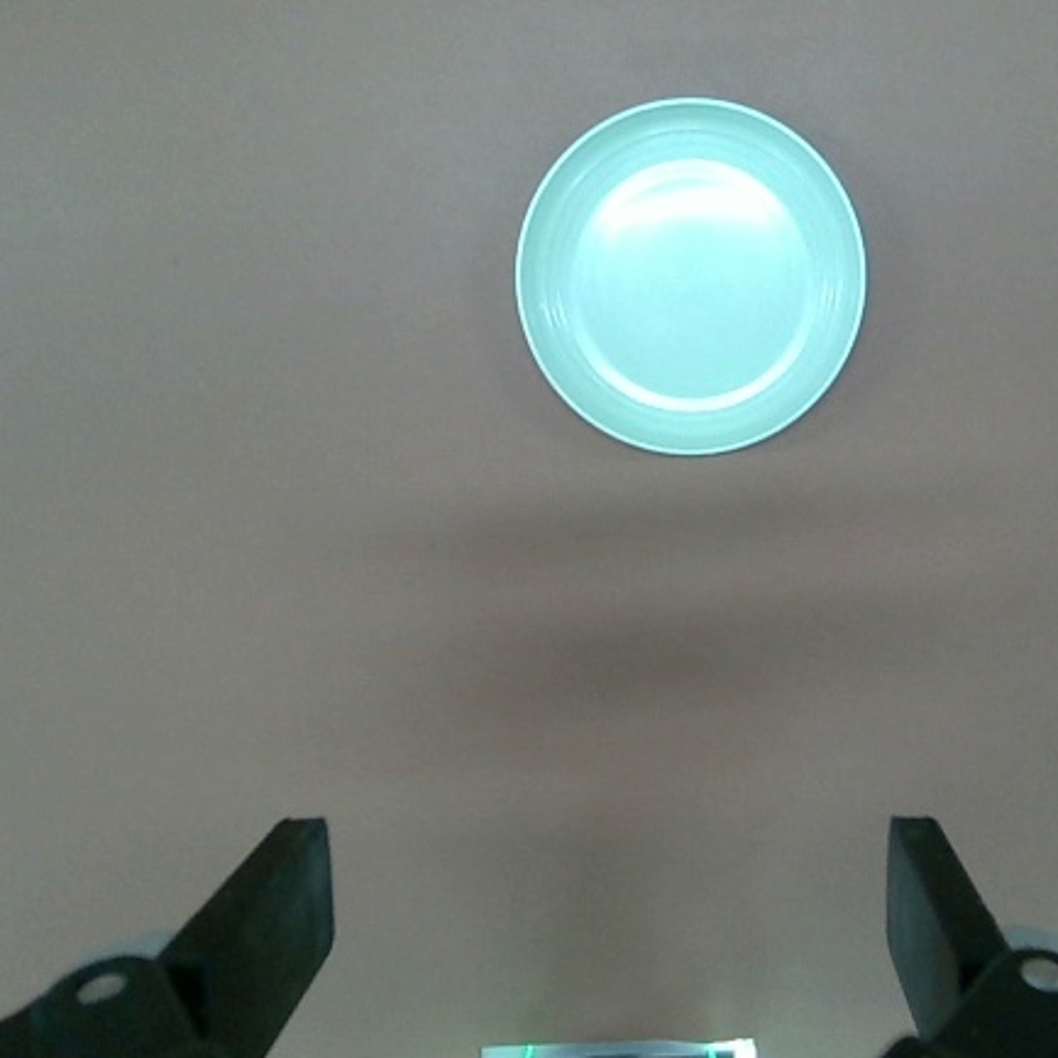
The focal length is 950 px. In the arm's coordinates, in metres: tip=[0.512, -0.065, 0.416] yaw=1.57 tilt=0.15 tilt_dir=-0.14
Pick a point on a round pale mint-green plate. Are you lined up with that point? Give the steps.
Round pale mint-green plate: pixel (690, 245)
Spot straight below the gripper: (668, 427)
Error right in the image ≈ 0.015 m
Error up in the image ≈ 0.104 m
Image right, in the arm's axes = (cos(yaw), sin(yaw)) = (cos(1.57), sin(1.57)) = (0.001, 1.000)
Image up, in the arm's axes = (-sin(yaw), cos(yaw)) = (-1.000, 0.001)
Move = error right · image right + error up · image up = 0.015 · (0.001, 1.000) + 0.104 · (-1.000, 0.001) = (-0.104, 0.015) m
New position = tip + move = (0.512, -0.065) + (-0.104, 0.015) = (0.408, -0.050) m
Length of the move = √((-0.104)² + 0.015²) = 0.105 m
Lined up (within 0.02 m)? 0.105 ≥ 0.02, so no
